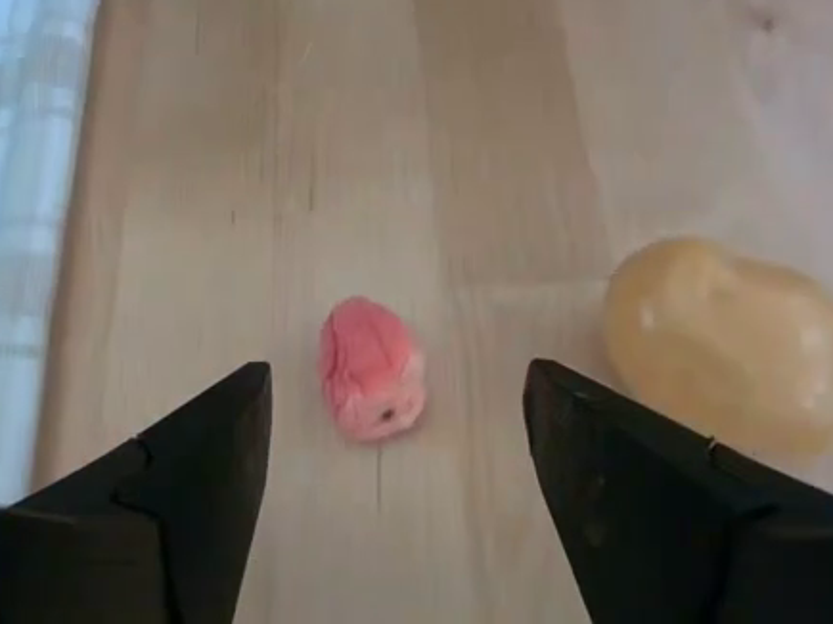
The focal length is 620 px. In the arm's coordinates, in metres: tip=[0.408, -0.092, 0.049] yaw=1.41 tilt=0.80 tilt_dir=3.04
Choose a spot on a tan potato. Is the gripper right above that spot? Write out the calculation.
Tan potato: pixel (740, 341)
Going straight down, the gripper lands at: (382, 453)
Offset right in the picture: about 0.074 m
Offset up in the picture: about 0.015 m
Picture right, in the arm's axes = (cos(yaw), sin(yaw)) = (cos(1.41), sin(1.41)) = (0.160, 0.987)
Picture up, in the arm's axes = (-sin(yaw), cos(yaw)) = (-0.987, 0.160)
Move = offset right * picture right + offset up * picture up = 0.074 * (0.160, 0.987) + 0.015 * (-0.987, 0.160) = (-0.003, 0.075) m
Target = tip + move = (0.408, -0.092) + (-0.003, 0.075) = (0.405, -0.017) m
Length of the move = sqrt((-0.003)^2 + 0.075^2) = 0.075 m
Lined up (within 0.02 m)? 0.075 >= 0.02, so no
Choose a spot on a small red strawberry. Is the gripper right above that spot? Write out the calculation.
Small red strawberry: pixel (370, 374)
Going straight down, the gripper lands at: (382, 453)
Offset right in the picture: about -0.003 m
Offset up in the picture: about 0.014 m
Picture right, in the arm's axes = (cos(yaw), sin(yaw)) = (cos(1.41), sin(1.41)) = (0.160, 0.987)
Picture up, in the arm's axes = (-sin(yaw), cos(yaw)) = (-0.987, 0.160)
Move = offset right * picture right + offset up * picture up = -0.003 * (0.160, 0.987) + 0.014 * (-0.987, 0.160) = (-0.014, -0.001) m
Target = tip + move = (0.408, -0.092) + (-0.014, -0.001) = (0.394, -0.093) m
Length of the move = sqrt((-0.014)^2 + (-0.001)^2) = 0.014 m
Lined up (within 0.02 m)? 0.014 < 0.02, so yes
